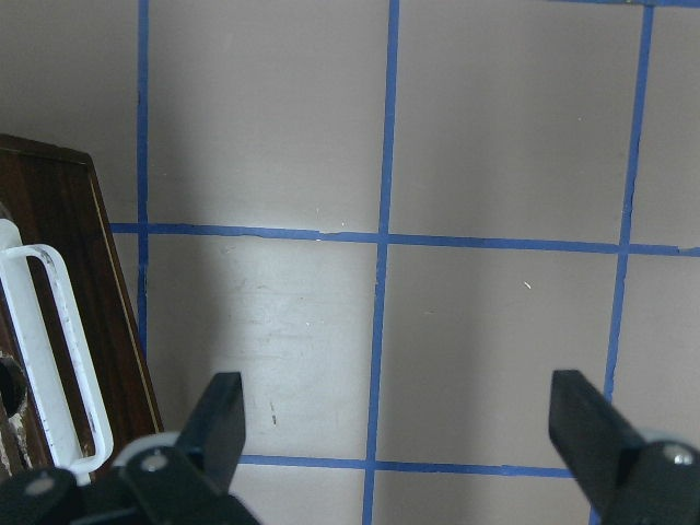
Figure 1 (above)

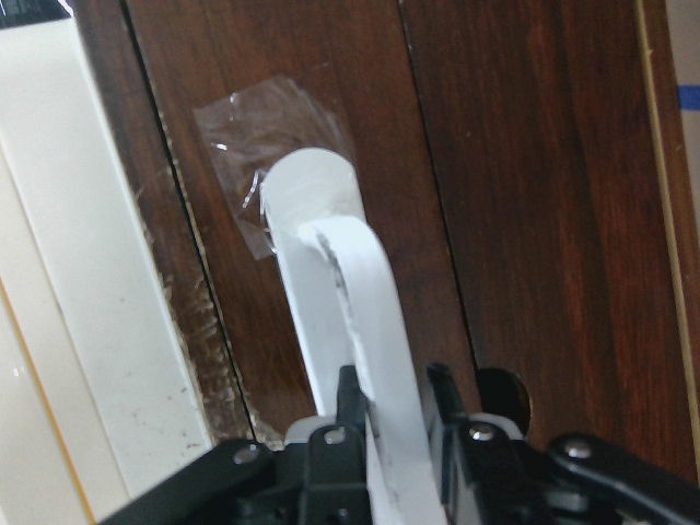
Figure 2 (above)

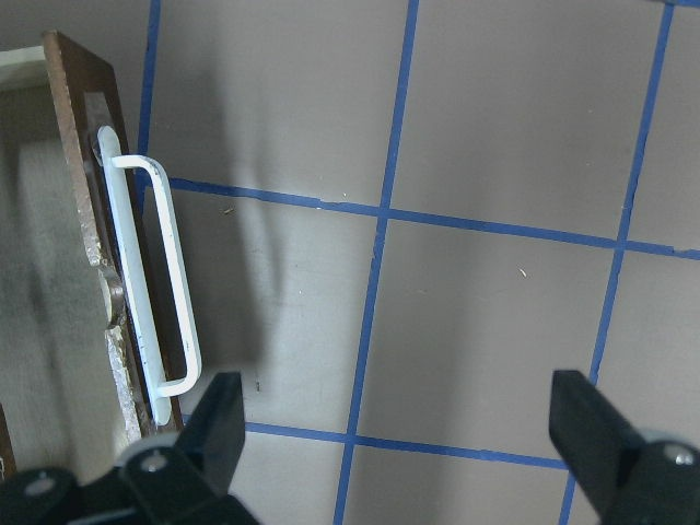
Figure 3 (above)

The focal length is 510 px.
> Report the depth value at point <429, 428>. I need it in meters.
0.53 meters
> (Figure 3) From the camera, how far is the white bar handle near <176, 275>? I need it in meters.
0.35 meters
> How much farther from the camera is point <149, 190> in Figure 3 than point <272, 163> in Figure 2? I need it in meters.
0.34 meters
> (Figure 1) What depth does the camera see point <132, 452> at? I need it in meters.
0.44 meters
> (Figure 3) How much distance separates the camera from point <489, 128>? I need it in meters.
0.49 meters
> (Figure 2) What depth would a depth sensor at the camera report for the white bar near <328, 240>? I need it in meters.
0.14 meters
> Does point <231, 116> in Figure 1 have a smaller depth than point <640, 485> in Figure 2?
no
